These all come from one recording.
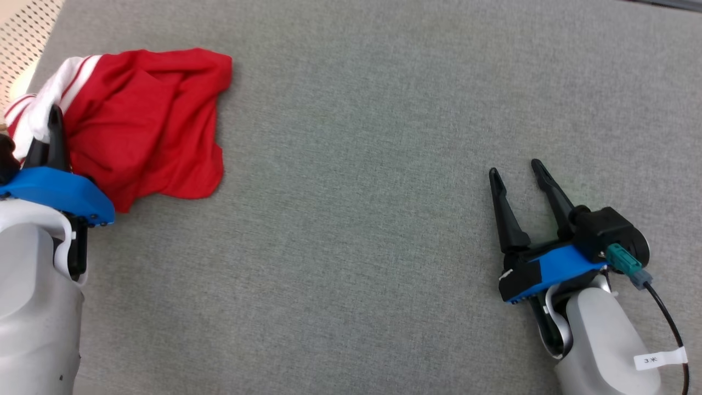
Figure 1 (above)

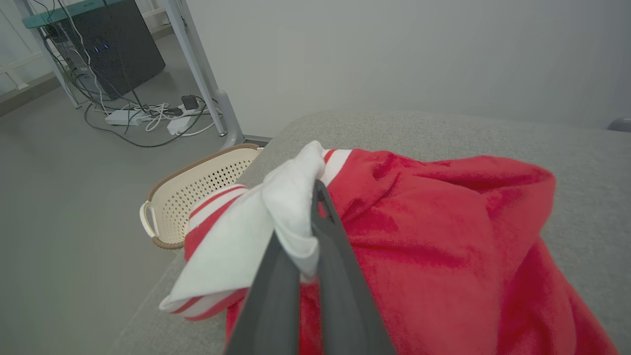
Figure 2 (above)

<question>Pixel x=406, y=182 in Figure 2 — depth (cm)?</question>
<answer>16.0 cm.</answer>
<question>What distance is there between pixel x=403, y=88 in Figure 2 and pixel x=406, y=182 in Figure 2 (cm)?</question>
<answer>47.7 cm.</answer>
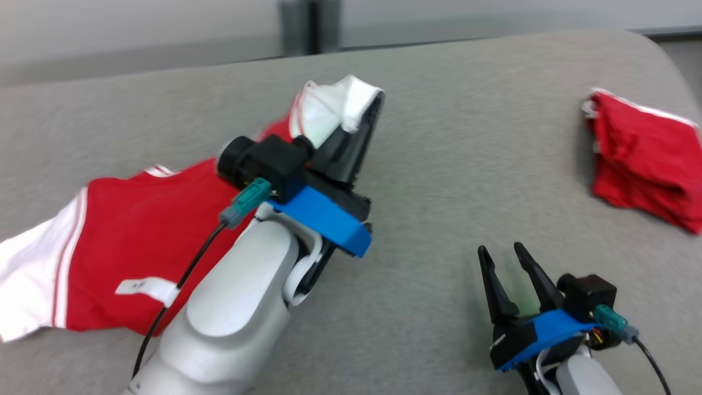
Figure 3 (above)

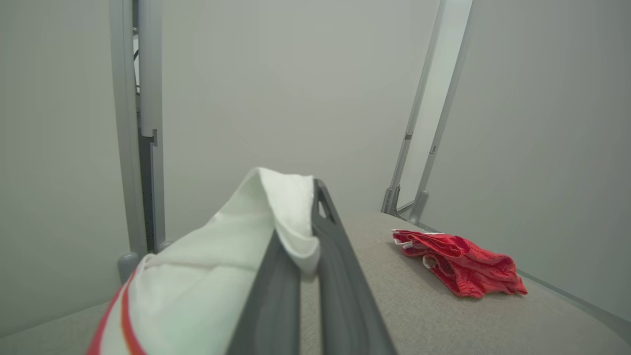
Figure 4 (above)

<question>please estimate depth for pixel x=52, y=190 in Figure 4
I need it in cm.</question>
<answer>36.5 cm.</answer>
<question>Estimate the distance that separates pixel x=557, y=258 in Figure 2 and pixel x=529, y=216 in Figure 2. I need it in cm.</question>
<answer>4.6 cm.</answer>
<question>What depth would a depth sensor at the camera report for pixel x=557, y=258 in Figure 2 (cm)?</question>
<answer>15.2 cm.</answer>
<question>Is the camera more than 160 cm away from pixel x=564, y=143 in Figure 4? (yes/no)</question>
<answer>No.</answer>
